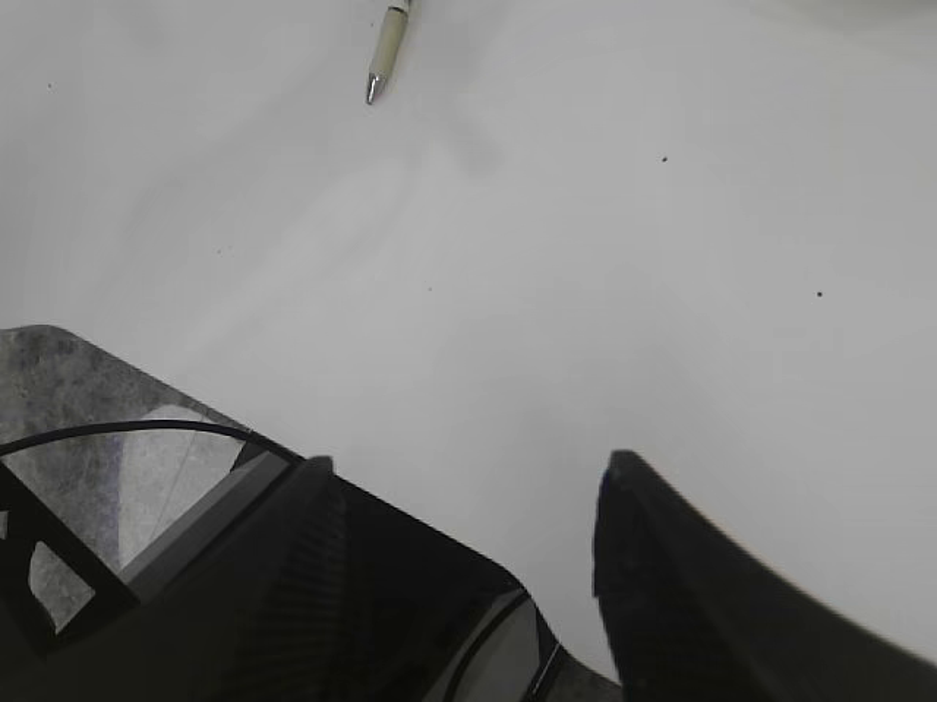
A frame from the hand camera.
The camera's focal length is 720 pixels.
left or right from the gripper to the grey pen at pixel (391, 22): Left.
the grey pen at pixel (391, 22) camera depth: 41.1 centimetres.
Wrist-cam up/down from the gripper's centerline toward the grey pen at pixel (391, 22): Up.
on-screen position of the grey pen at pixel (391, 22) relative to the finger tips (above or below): Above.
